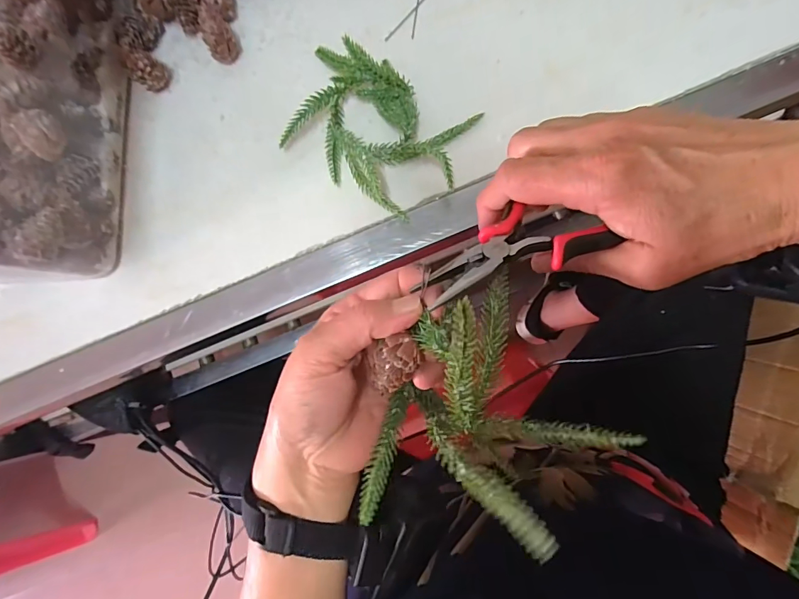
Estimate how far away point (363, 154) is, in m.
0.278
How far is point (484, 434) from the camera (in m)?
0.176
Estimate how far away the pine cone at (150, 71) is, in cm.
32.3
